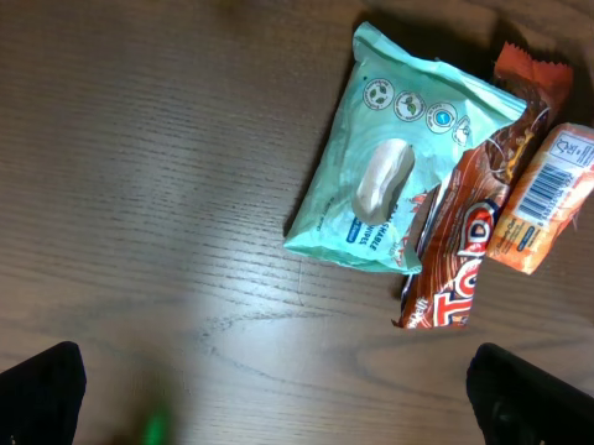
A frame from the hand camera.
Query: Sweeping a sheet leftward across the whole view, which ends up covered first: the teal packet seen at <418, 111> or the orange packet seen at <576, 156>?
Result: the orange packet
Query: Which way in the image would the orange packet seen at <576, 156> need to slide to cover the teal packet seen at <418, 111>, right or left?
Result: left
